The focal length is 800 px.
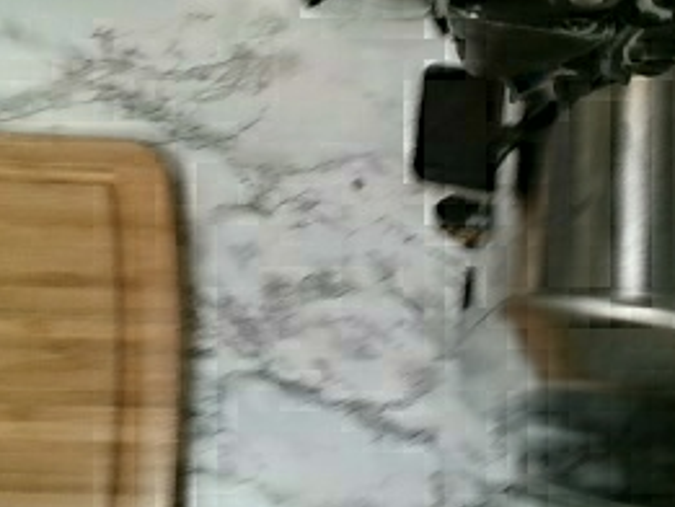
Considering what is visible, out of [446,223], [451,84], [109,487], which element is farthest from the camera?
[109,487]

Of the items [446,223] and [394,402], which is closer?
[446,223]

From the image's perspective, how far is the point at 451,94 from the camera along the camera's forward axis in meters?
0.228

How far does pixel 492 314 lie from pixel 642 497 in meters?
0.170

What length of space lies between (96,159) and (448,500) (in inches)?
8.77

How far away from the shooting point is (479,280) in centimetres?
28.3

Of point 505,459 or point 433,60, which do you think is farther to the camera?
point 433,60

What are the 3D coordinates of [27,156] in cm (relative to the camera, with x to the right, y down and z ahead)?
(-14.2, -4.5, 38.1)

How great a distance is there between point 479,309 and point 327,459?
135 mm

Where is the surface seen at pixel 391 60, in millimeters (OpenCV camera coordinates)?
(28, -98, 403)

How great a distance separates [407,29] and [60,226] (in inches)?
7.59

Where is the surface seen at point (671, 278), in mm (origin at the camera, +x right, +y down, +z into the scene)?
(80, 6, 186)

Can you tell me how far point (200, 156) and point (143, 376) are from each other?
110mm

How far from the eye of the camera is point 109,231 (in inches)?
14.63

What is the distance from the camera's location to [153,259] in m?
0.368

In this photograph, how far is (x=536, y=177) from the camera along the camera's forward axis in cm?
21.6

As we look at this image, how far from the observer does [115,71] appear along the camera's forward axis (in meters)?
0.410

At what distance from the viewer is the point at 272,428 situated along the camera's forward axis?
0.366 metres

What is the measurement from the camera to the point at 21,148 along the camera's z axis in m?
0.382

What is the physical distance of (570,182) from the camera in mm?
205

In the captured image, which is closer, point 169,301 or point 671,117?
point 671,117

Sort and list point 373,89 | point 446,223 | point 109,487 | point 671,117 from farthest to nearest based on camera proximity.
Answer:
1. point 373,89
2. point 109,487
3. point 446,223
4. point 671,117

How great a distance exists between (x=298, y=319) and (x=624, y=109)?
0.211 metres
